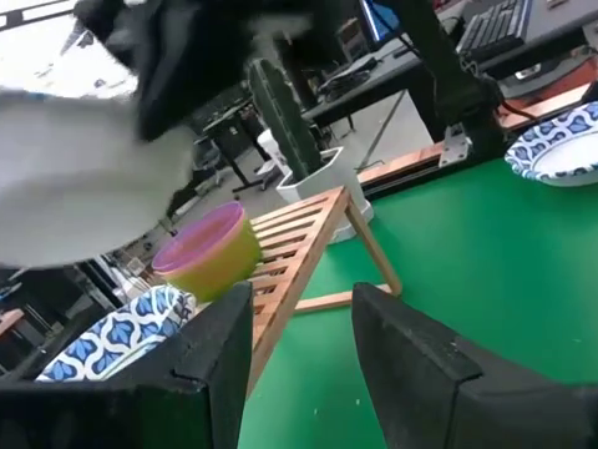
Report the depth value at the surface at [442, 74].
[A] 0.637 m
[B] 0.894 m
[A] 0.637 m
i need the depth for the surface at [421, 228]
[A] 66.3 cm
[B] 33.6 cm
[A] 66.3 cm
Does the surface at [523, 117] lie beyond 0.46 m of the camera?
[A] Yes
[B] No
[A] Yes
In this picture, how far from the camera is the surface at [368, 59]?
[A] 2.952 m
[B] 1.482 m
[B] 1.482 m
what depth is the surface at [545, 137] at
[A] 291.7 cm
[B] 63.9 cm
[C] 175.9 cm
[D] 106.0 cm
[B] 63.9 cm
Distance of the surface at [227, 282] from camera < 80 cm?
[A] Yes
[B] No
[A] Yes
